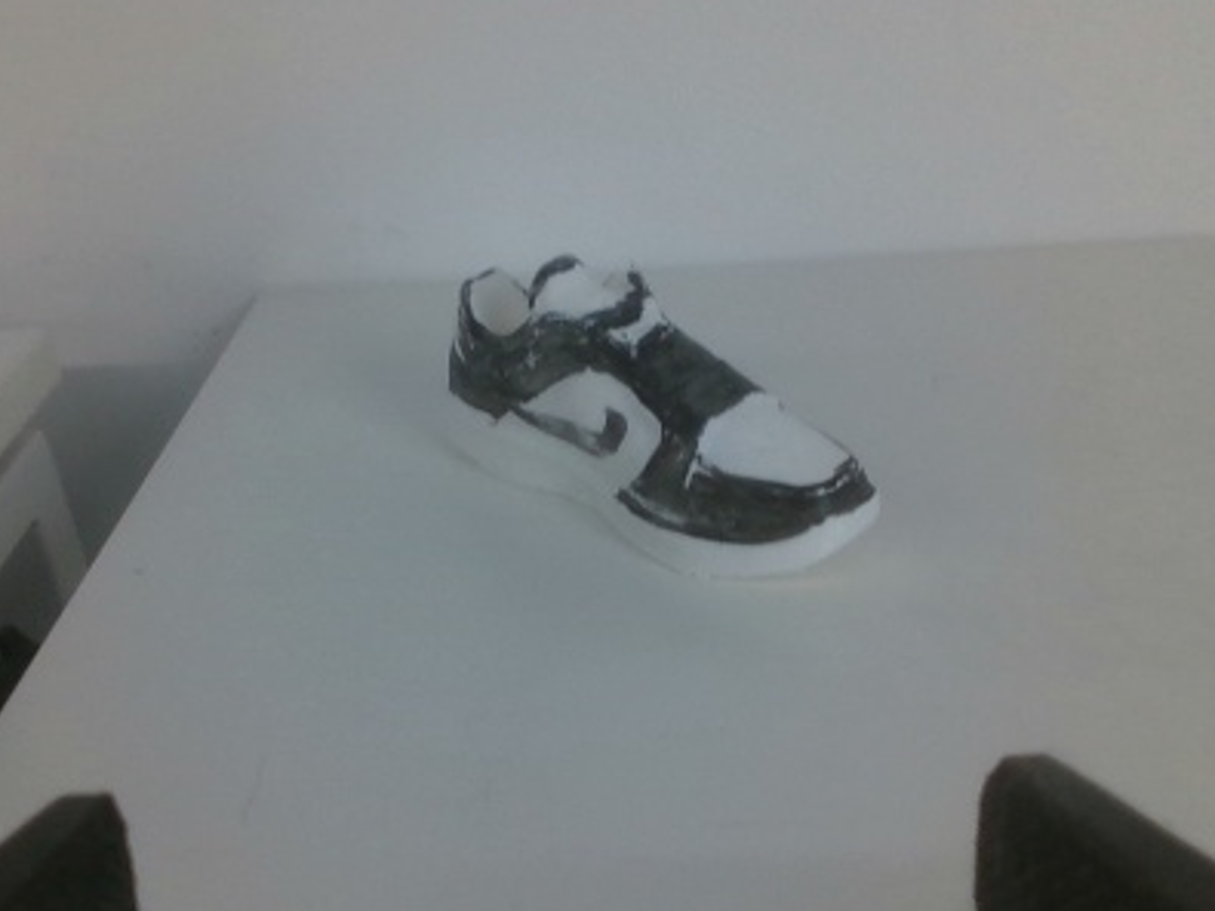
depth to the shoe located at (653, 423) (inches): 16.7
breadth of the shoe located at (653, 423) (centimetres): 6.3
